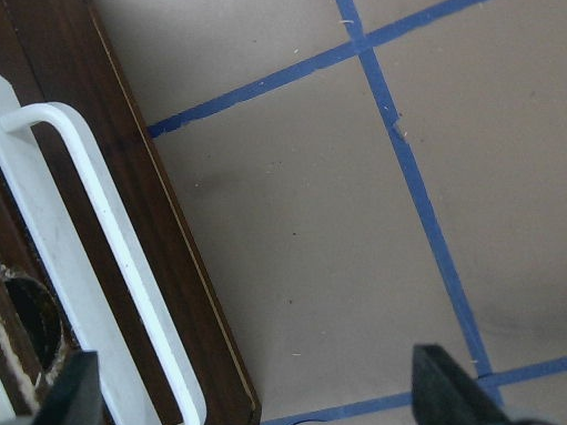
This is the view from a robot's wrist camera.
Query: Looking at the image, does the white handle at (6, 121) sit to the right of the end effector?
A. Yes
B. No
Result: B
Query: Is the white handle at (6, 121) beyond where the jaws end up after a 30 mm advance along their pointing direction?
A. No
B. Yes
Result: B
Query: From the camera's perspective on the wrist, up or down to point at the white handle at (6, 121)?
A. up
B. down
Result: A
